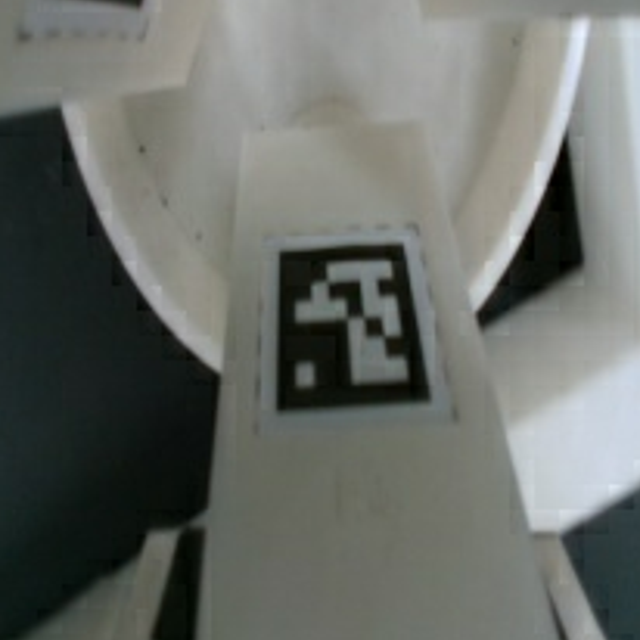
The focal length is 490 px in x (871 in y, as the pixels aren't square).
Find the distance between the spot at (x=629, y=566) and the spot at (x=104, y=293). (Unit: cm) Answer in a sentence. The direct distance between the spot at (x=629, y=566) and the spot at (x=104, y=293) works out to 16.5 cm.
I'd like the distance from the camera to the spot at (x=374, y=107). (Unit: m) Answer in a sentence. From the lens, the spot at (x=374, y=107) is about 0.117 m away.
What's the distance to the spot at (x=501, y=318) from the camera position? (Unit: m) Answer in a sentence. Seen from the camera, the spot at (x=501, y=318) lies at a depth of 0.135 m.
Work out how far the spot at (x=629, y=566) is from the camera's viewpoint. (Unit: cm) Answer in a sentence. Relative to the camera, the spot at (x=629, y=566) sits at a depth of 15.5 cm.
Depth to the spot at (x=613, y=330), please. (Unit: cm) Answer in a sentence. The estimated depth of the spot at (x=613, y=330) from the camera is 11.5 cm.
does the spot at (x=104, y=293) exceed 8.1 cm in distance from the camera yes
